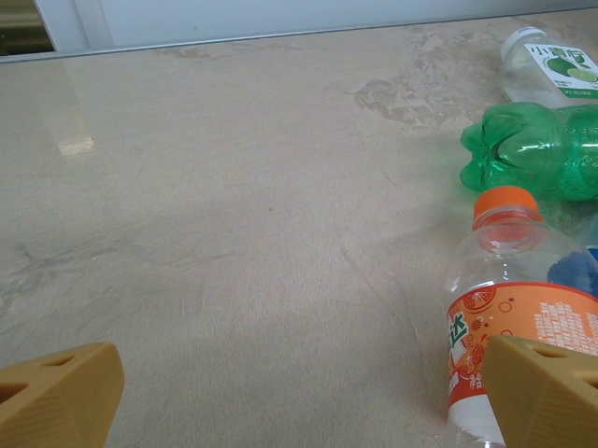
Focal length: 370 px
Looking through the camera, the orange-capped bottle at 509,309 is about 0.129m away.
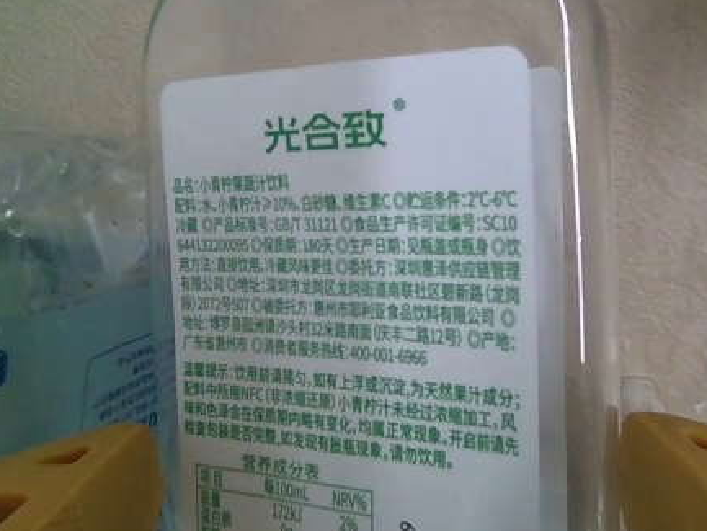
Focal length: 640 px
Looking through the camera, the spot at pixel 146,26 is about 0.130m away.
